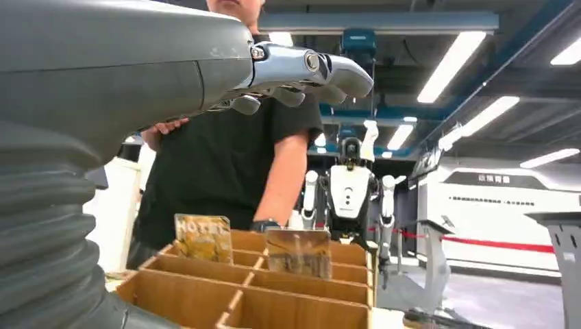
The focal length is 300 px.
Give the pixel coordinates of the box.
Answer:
[273,301]

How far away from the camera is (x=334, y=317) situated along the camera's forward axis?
207 mm

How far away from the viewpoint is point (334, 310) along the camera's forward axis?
208mm

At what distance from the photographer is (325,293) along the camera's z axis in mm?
233

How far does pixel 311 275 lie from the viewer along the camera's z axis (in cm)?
24.0
